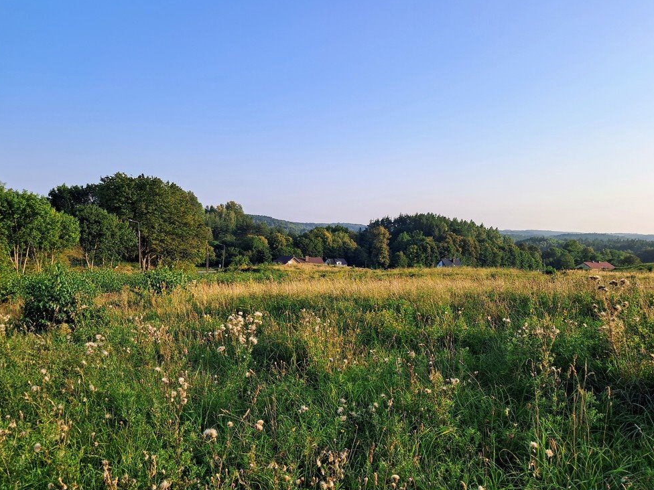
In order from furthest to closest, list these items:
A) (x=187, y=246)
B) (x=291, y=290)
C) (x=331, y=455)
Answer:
1. (x=187, y=246)
2. (x=291, y=290)
3. (x=331, y=455)

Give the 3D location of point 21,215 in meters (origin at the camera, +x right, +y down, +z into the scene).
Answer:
(-23.22, -2.17, 26.44)

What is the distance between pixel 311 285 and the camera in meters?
10.4

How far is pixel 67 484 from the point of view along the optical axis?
2.05 metres

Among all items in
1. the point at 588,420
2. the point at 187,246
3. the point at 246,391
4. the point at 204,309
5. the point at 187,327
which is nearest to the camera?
the point at 588,420

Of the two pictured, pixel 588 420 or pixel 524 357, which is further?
pixel 524 357

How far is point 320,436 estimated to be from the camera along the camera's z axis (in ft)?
8.01

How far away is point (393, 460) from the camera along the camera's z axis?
89.4 inches

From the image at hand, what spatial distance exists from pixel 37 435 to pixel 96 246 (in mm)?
41193

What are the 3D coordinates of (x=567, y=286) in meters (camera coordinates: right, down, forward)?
(4.97, 0.88, 7.19)

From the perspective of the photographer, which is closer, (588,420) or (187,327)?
(588,420)

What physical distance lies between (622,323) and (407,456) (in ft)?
10.6

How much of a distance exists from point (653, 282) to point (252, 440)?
28.6 feet

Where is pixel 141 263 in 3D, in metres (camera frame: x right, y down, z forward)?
(-20.91, 2.14, 39.20)

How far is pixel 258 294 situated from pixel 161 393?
593 centimetres

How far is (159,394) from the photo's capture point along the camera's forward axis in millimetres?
3076

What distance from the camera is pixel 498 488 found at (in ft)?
7.17

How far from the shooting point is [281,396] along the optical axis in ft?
10.4

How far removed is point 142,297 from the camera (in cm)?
916

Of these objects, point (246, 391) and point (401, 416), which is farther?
point (246, 391)

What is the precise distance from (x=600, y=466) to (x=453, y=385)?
1.03 metres

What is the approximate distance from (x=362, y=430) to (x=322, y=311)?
12.9ft

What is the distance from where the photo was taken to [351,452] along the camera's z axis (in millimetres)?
2471
